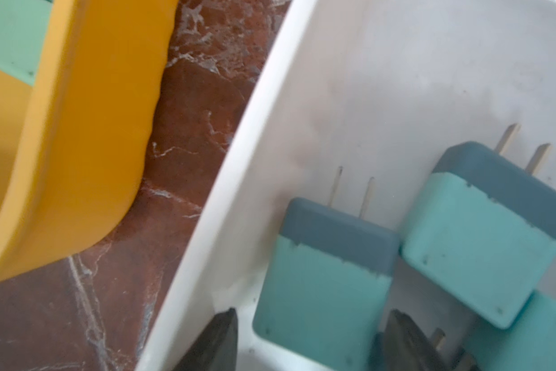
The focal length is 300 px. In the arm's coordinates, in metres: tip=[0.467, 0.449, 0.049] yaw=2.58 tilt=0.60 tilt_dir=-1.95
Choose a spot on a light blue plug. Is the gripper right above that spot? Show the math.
Light blue plug: at (321, 278)
Where the gripper would land: (313, 318)
Offset right in the image ~ 0.003 m
Offset up in the image ~ 0.012 m
Image right, in the arm's axes = (cos(yaw), sin(yaw)) = (cos(2.58), sin(2.58)) = (-0.846, 0.533)
Image up, in the arm's axes = (-sin(yaw), cos(yaw)) = (-0.533, -0.846)
Move = offset right * image right + offset up * image up = 0.003 * (-0.846, 0.533) + 0.012 * (-0.533, -0.846) = (-0.009, -0.009) m
Target = tip + move = (0.467, 0.449) + (-0.009, -0.009) = (0.458, 0.440) m
Length of the move = sqrt((-0.009)**2 + (-0.009)**2) = 0.013 m
Lined up (within 0.02 m)? 0.013 < 0.02, so yes
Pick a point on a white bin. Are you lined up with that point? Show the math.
White bin: at (446, 45)
Where the gripper would land: (313, 318)
Offset right in the image ~ 0.054 m
Offset up in the image ~ 0.098 m
Image right, in the arm's axes = (cos(yaw), sin(yaw)) = (cos(2.58), sin(2.58)) = (-0.846, 0.533)
Image up, in the arm's axes = (-sin(yaw), cos(yaw)) = (-0.533, -0.846)
Move = offset right * image right + offset up * image up = 0.054 * (-0.846, 0.533) + 0.098 * (-0.533, -0.846) = (-0.098, -0.054) m
Target = tip + move = (0.467, 0.449) + (-0.098, -0.054) = (0.369, 0.395) m
Length of the move = sqrt((-0.098)**2 + (-0.054)**2) = 0.112 m
Lined up (within 0.02 m)? 0.112 >= 0.02, so no
